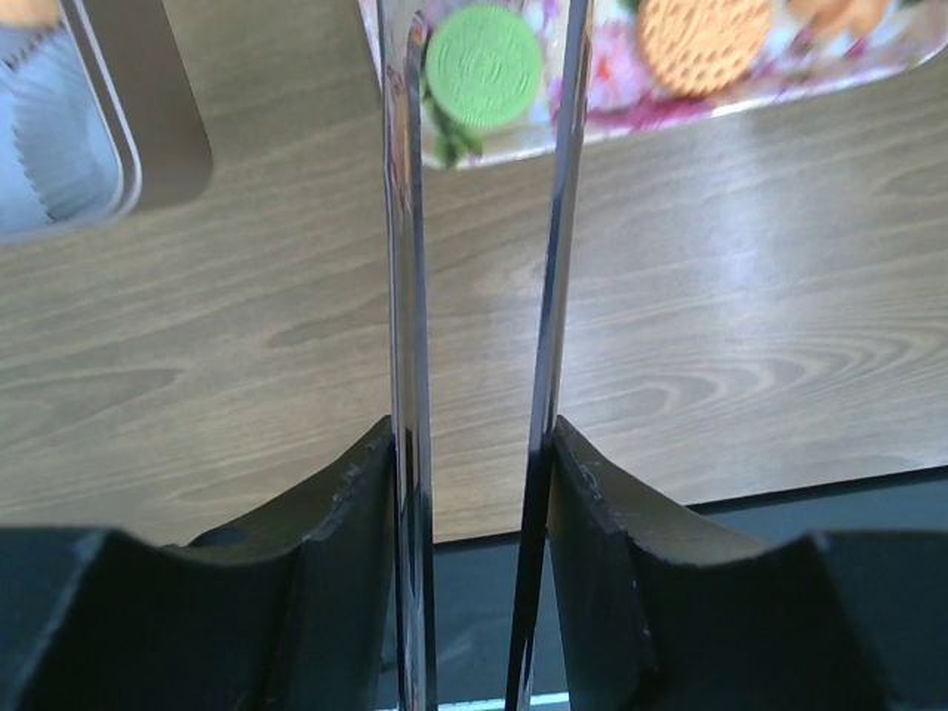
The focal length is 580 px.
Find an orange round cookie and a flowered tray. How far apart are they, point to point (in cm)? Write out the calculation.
Orange round cookie: pixel (699, 45), depth: about 21.2 cm
Flowered tray: pixel (794, 67), depth: about 22.1 cm
Difference in the image plane: about 4.0 cm
Depth difference = 22.1 - 21.2 = 0.9 cm
Straight-line distance = sqrt(difference in the image plane^2 + depth difference^2) = sqrt(4.0^2 + 0.9^2) = 4.1 cm
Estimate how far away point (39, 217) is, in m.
0.239
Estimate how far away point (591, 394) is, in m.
0.285
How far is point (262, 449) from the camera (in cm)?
31.0
